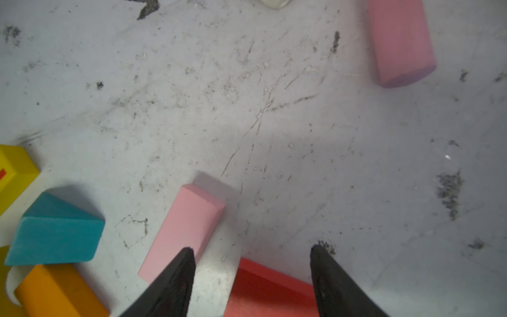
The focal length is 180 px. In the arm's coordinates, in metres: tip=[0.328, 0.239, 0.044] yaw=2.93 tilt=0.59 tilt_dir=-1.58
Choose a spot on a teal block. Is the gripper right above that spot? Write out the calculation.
Teal block: at (59, 232)
Going straight down, the gripper lands at: (253, 237)
Error right in the picture ≈ -0.128 m
Error up in the picture ≈ 0.003 m
Picture right, in the arm's axes = (cos(yaw), sin(yaw)) = (cos(2.93), sin(2.93)) = (-0.978, 0.210)
Picture up, in the arm's axes = (-sin(yaw), cos(yaw)) = (-0.210, -0.978)
Move = error right × picture right + error up × picture up = -0.128 × (-0.978, 0.210) + 0.003 × (-0.210, -0.978) = (0.125, -0.030) m
New position = tip + move = (0.328, 0.239) + (0.125, -0.030) = (0.453, 0.209) m
Length of the move = √(0.125² + (-0.030)²) = 0.129 m
Lined up (within 0.02 m)? 0.129 ≥ 0.02, so no
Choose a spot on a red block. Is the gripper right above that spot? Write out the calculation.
Red block: at (266, 293)
Going straight down, the gripper lands at: (253, 237)
Error right in the picture ≈ 0.009 m
Error up in the picture ≈ -0.026 m
Picture right, in the arm's axes = (cos(yaw), sin(yaw)) = (cos(2.93), sin(2.93)) = (-0.978, 0.210)
Picture up, in the arm's axes = (-sin(yaw), cos(yaw)) = (-0.210, -0.978)
Move = error right × picture right + error up × picture up = 0.009 × (-0.978, 0.210) + (-0.026) × (-0.210, -0.978) = (-0.003, 0.027) m
New position = tip + move = (0.328, 0.239) + (-0.003, 0.027) = (0.325, 0.266) m
Length of the move = √((-0.003)² + 0.027²) = 0.027 m
Lined up (within 0.02 m)? 0.027 ≥ 0.02, so no
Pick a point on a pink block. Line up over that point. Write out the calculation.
Pink block: at (196, 209)
Going straight down, the gripper lands at: (253, 237)
Error right in the picture ≈ -0.036 m
Error up in the picture ≈ 0.019 m
Picture right, in the arm's axes = (cos(yaw), sin(yaw)) = (cos(2.93), sin(2.93)) = (-0.978, 0.210)
Picture up, in the arm's axes = (-sin(yaw), cos(yaw)) = (-0.210, -0.978)
Move = error right × picture right + error up × picture up = -0.036 × (-0.978, 0.210) + 0.019 × (-0.210, -0.978) = (0.031, -0.026) m
New position = tip + move = (0.328, 0.239) + (0.031, -0.026) = (0.359, 0.213) m
Length of the move = √(0.031² + (-0.026)²) = 0.040 m
Lined up before moving (within 0.02 m)? 0.040 ≥ 0.02, so no
